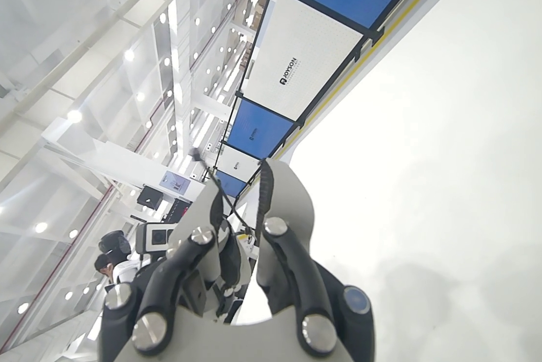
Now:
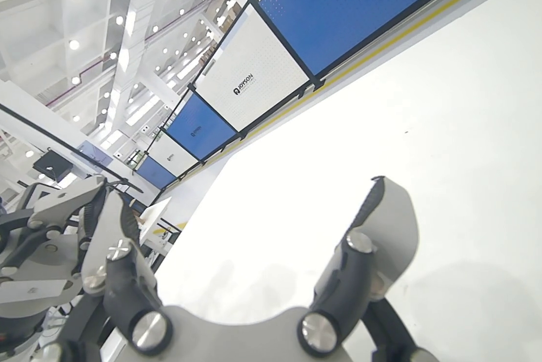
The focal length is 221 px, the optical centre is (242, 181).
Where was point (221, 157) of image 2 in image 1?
[284, 152]
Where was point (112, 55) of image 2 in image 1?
[169, 93]
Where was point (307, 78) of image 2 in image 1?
[360, 35]
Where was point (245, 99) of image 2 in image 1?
[294, 86]
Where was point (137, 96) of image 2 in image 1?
[196, 120]
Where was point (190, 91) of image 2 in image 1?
[238, 99]
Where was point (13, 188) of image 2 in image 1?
[129, 221]
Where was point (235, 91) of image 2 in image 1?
[282, 81]
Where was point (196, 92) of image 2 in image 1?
[245, 97]
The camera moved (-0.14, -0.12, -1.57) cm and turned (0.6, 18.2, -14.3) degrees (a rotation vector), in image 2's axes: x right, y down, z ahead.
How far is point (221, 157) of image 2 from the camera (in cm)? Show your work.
Match in image 1: (284, 152)
Lens distortion: small
Without the rotation = (284, 152) rotated by (-0.6, -18.2, 14.3) degrees = (219, 157)
Shift in x = 219 - 221 = -2 px, too small to triangulate
Depth ≈ 347.2 cm
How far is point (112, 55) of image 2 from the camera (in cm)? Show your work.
Match in image 1: (169, 93)
Lens distortion: small
Without the rotation = (169, 93) rotated by (-0.6, -18.2, 14.3) degrees = (110, 55)
Shift in x = 110 - 112 = -2 px, too small to triangulate
Depth ≈ 677.8 cm
